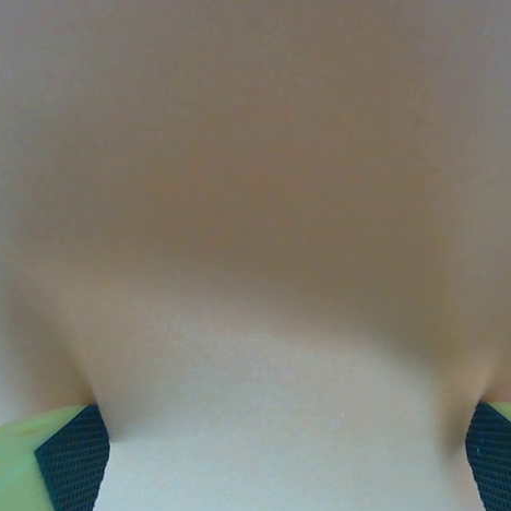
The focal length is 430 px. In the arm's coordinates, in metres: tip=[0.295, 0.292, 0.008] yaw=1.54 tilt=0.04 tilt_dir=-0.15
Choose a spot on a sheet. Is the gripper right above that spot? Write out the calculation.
Sheet: at (285, 274)
Spot straight below the gripper: (286, 425)
Error right in the image: about 0.000 m
Error up in the image: about 0.039 m
Image right, in the arm's axes = (cos(yaw), sin(yaw)) = (cos(1.54), sin(1.54)) = (0.031, 1.000)
Image up, in the arm's axes = (-sin(yaw), cos(yaw)) = (-1.000, 0.031)
Move = error right * image right + error up * image up = 0.000 * (0.031, 1.000) + 0.039 * (-1.000, 0.031) = (-0.039, 0.001) m
Target = tip + move = (0.295, 0.292) + (-0.039, 0.001) = (0.256, 0.293) m
Distance to move = sqrt((-0.039)^2 + 0.001^2) = 0.039 m
Lined up (within 0.02 m)? 0.039 >= 0.02, so no
